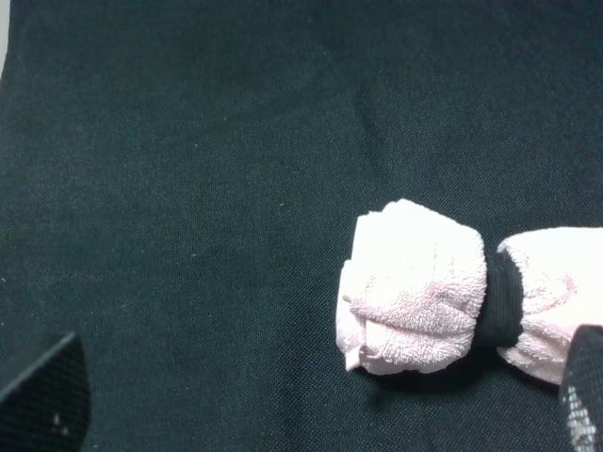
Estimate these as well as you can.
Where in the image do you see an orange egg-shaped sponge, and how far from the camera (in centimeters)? orange egg-shaped sponge not visible
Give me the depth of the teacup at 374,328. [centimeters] teacup not found
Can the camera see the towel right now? yes
